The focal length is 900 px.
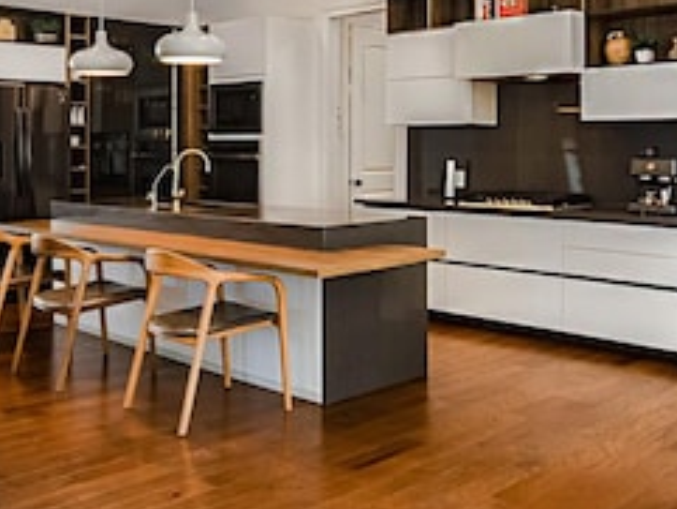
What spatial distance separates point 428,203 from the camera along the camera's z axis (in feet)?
20.4

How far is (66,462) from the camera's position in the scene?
140 inches

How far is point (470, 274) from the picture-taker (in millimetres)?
5937

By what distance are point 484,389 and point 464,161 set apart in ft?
8.04

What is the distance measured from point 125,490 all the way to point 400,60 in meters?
4.00

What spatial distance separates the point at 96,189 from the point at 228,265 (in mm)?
3171

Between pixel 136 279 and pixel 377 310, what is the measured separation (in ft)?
5.75

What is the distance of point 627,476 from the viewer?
3410 millimetres

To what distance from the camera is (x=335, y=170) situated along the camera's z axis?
766 cm

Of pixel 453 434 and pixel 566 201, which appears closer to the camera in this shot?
pixel 453 434

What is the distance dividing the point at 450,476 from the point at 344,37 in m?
4.93

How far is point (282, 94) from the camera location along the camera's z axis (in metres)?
7.53

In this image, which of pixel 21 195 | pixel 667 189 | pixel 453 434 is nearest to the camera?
pixel 453 434

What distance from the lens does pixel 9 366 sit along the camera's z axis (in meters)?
5.01

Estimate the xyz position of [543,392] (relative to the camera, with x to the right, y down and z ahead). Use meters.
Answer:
(1.00, 0.65, 4.50)

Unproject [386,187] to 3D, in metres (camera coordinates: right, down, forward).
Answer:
(0.39, -0.57, 7.32)

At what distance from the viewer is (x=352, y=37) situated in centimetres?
754

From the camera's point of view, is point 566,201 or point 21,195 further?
point 21,195

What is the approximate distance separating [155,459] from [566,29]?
3496mm

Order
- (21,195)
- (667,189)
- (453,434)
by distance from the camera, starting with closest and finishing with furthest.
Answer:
(453,434)
(667,189)
(21,195)

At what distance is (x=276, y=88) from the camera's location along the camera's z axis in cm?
752

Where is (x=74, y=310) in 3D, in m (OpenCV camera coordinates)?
(-1.35, 0.27, 4.63)
